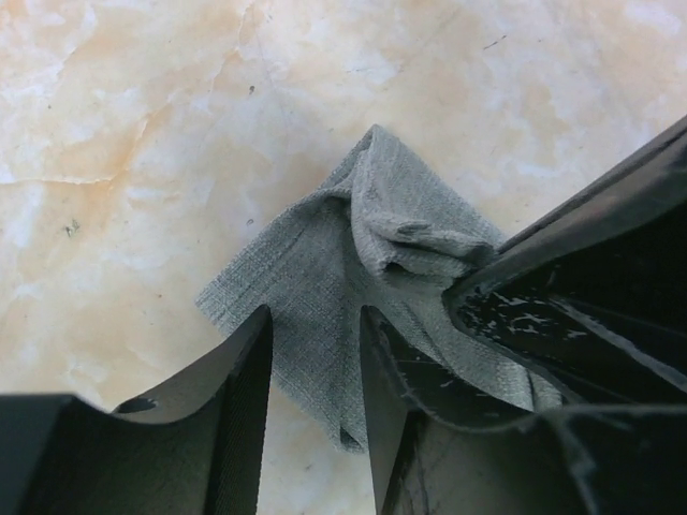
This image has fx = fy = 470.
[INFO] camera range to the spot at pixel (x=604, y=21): 8.2 in.
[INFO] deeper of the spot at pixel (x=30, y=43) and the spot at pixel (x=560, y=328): The spot at pixel (x=30, y=43).
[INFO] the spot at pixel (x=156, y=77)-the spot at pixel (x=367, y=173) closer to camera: The spot at pixel (x=367, y=173).
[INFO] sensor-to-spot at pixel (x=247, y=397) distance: 3.6 in.
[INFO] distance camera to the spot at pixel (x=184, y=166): 6.9 in.
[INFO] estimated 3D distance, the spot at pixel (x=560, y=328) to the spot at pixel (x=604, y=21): 7.0 in.
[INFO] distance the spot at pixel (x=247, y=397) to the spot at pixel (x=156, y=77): 5.7 in.
